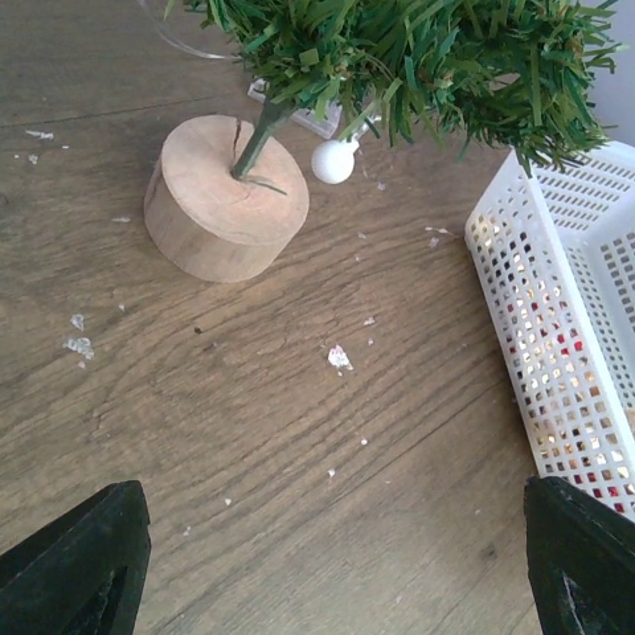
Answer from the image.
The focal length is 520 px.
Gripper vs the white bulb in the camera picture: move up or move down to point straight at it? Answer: up
